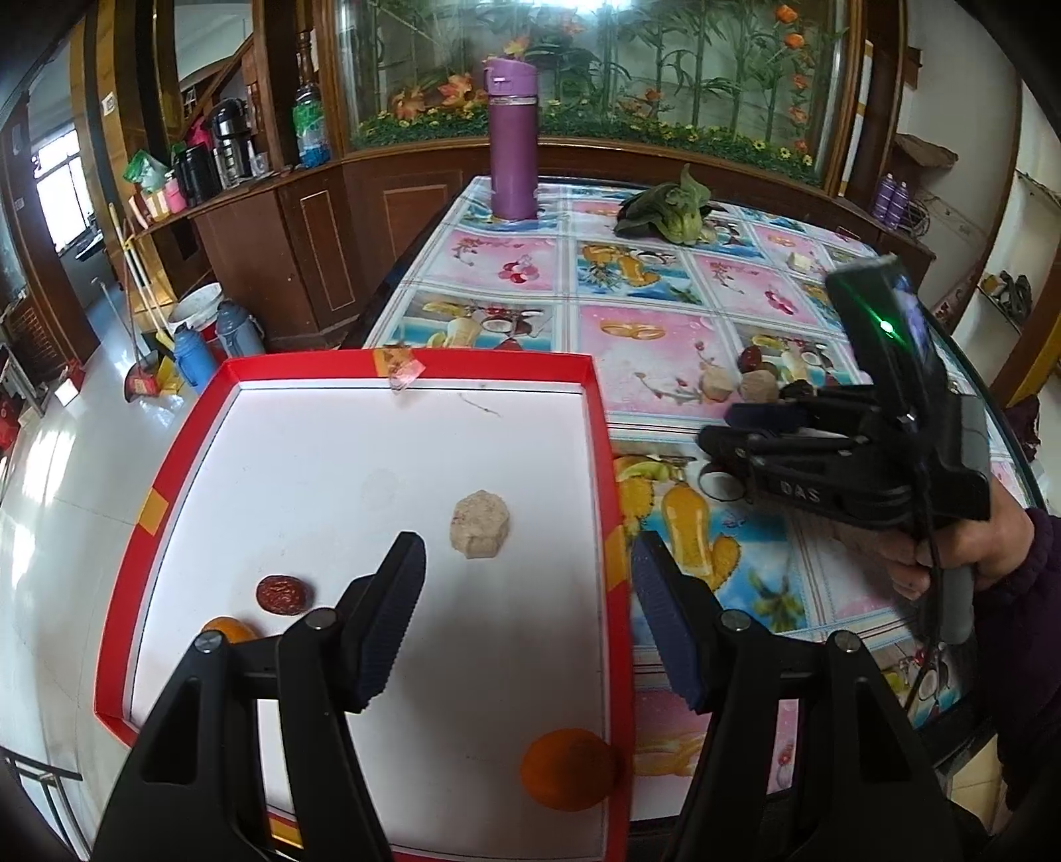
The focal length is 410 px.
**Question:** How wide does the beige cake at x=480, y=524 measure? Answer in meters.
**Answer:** ~0.026 m

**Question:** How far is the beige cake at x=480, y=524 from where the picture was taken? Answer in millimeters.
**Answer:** ~173 mm

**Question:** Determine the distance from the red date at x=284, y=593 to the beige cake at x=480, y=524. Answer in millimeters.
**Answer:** ~96 mm

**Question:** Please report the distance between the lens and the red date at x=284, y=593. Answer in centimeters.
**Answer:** ~14.8 cm

